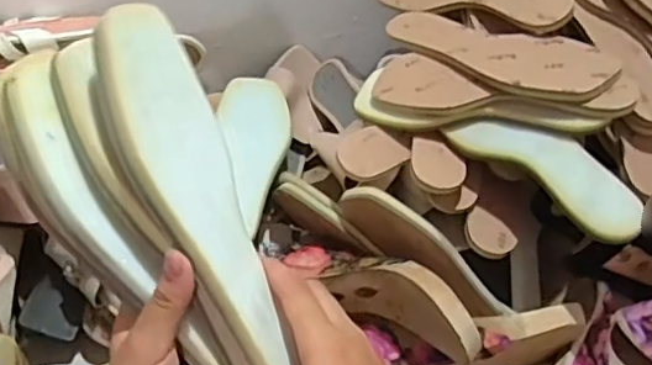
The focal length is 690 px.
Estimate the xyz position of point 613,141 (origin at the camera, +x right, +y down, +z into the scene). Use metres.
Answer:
(0.276, -0.039, 0.661)

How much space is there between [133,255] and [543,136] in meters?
0.42

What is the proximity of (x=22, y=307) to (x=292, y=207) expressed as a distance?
0.921 ft

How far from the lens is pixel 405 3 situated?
0.79 m

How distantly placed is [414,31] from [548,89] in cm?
17.6

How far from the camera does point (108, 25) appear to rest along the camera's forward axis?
341 millimetres

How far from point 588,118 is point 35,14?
22.36 inches

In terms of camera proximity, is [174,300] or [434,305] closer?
[174,300]

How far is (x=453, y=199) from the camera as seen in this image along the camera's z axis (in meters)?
0.67

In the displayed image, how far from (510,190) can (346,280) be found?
8.14 inches

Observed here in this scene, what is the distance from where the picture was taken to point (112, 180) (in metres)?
0.33

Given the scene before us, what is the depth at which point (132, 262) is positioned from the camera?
1.113 feet

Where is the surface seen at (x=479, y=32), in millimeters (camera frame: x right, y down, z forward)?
(156, -151, 700)

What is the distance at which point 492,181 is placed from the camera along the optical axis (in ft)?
2.37

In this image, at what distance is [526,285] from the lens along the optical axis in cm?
73.5

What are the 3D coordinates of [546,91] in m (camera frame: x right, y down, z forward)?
(0.194, -0.080, 0.609)

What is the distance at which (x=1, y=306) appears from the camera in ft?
2.03

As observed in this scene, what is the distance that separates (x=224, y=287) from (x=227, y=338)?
27 millimetres

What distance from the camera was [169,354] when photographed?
1.100ft
